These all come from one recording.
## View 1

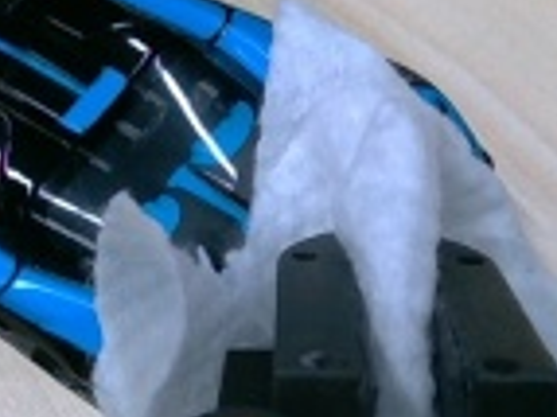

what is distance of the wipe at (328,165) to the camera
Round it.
9 cm
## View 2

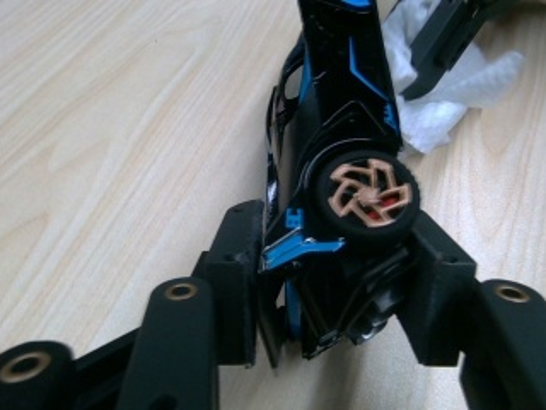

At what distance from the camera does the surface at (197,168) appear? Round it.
16 cm
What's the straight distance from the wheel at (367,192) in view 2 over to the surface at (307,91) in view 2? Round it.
3 cm
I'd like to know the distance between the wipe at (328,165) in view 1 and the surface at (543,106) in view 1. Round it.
7 cm
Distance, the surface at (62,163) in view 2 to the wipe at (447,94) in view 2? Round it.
17 cm
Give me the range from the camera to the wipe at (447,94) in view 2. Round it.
15 cm
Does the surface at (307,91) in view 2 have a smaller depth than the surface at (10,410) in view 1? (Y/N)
Y
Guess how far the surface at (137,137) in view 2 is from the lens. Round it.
17 cm
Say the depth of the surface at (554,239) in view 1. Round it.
14 cm
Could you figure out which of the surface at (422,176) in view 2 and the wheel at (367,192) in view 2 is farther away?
the surface at (422,176) in view 2
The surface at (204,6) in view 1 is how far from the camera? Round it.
14 cm
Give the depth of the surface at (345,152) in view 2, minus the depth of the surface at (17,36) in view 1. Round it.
-7 cm
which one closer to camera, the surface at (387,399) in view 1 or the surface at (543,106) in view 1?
the surface at (387,399) in view 1
